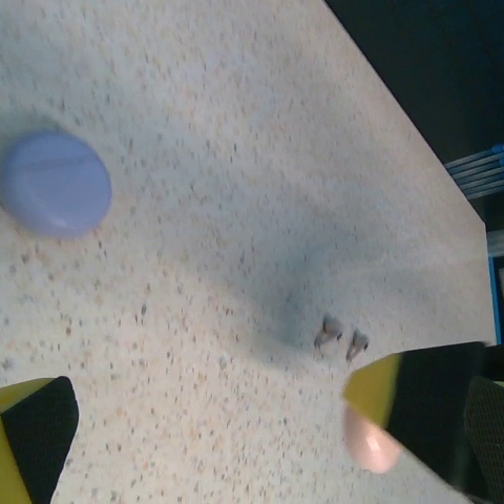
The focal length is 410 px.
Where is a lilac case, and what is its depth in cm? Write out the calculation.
Position in the image: (53, 181)
Edges: (17, 221), (91, 147)
Size in the image = sqrt((91 - 17)**2 + (221 - 147)**2) = 105 px
Real size ~ 4.8 cm
Depth = focal length * real size / size in the image = 410 * 4.8 / 105 = 18.7 cm
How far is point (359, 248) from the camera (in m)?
0.418
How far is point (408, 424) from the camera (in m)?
0.169
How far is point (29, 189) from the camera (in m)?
0.171
